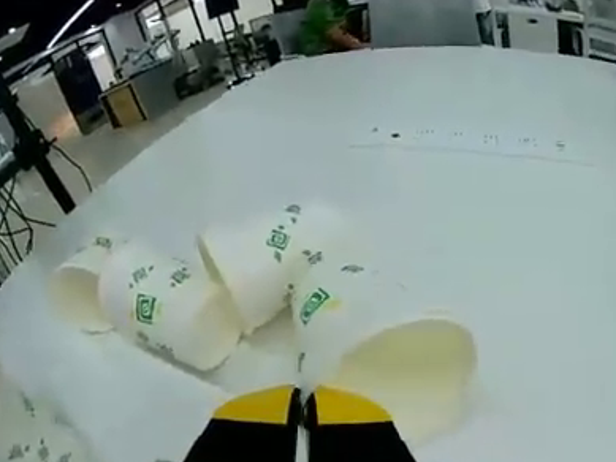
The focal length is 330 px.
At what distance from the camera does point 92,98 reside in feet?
15.538

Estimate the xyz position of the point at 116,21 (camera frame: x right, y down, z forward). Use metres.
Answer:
(-3.507, -3.847, 4.457)

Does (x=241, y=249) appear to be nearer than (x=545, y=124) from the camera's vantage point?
Yes

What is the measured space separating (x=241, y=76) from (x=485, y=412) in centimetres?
471.4

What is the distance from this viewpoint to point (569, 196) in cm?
23.4

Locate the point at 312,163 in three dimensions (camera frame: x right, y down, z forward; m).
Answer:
(0.006, -0.078, 0.382)

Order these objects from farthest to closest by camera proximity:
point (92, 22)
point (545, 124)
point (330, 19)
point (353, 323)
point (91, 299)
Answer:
point (92, 22) → point (330, 19) → point (545, 124) → point (91, 299) → point (353, 323)

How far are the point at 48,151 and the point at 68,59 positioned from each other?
19.526 ft

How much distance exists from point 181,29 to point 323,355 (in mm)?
6041

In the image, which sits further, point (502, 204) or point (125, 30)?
point (125, 30)

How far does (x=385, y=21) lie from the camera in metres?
1.162

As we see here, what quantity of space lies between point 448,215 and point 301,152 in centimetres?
21.6

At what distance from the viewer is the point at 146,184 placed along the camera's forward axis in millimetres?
473

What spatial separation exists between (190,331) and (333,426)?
11.3 centimetres

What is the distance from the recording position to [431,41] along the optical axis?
43.94 inches

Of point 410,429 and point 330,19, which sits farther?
point 330,19

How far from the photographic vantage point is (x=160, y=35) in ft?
13.187

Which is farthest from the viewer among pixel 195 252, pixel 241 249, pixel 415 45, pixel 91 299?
pixel 415 45

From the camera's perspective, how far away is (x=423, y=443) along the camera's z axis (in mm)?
130

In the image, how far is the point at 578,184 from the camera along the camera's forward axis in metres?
0.242

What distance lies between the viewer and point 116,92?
3.961 metres

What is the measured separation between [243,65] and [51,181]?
4358 mm

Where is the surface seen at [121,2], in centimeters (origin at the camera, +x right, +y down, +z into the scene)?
(-328.4, -403.4, 414.3)
